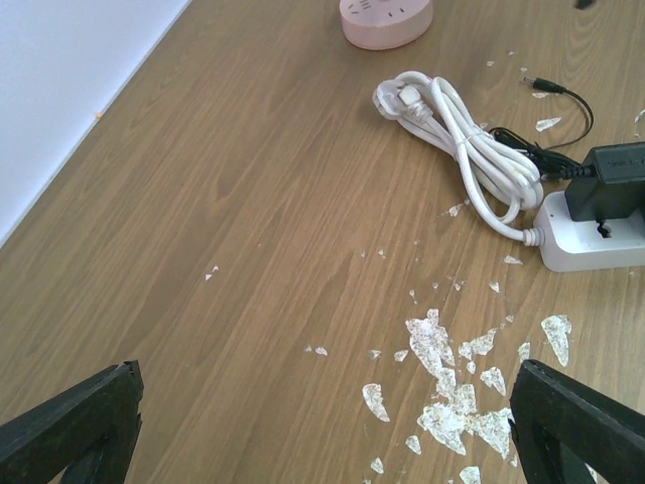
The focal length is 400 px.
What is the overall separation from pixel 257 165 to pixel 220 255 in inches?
3.94

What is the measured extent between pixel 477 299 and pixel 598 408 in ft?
0.739

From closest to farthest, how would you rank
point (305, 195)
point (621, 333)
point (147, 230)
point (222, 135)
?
point (621, 333), point (305, 195), point (147, 230), point (222, 135)

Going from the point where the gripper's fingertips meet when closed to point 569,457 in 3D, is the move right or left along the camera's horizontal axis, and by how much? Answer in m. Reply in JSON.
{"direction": "right", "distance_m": 0.049}

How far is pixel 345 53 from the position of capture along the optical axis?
44.0cm

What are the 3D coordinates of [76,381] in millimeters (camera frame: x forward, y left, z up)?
(331, 207, -114)

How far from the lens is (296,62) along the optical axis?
453mm

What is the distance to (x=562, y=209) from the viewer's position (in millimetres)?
269

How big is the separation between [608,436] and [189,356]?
0.302 m

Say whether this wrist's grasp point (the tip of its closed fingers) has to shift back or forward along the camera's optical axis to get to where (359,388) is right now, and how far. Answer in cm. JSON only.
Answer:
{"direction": "forward", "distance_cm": 18.1}

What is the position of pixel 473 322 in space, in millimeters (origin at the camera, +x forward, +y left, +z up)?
(279, -108, -54)

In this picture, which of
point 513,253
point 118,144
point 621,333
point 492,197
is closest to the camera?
point 621,333

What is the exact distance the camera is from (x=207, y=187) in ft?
1.301

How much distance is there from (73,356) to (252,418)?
0.591 feet

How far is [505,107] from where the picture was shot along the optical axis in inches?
14.01

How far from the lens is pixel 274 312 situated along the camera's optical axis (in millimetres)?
318

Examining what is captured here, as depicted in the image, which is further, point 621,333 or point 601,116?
point 601,116

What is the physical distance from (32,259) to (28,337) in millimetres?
88

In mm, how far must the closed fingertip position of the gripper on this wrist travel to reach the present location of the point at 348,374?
197

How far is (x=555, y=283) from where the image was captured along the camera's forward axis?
27.8 centimetres

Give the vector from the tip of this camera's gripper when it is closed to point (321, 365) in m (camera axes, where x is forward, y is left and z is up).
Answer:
(0.195, 0.000, -0.053)

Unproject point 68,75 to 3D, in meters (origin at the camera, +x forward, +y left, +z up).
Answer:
(0.475, 0.307, 0.208)

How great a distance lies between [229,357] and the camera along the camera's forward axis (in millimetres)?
309

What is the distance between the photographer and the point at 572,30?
37.9 cm

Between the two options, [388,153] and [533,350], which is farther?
[388,153]

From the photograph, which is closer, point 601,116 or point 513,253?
point 513,253

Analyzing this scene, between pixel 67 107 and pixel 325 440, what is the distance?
0.489 metres
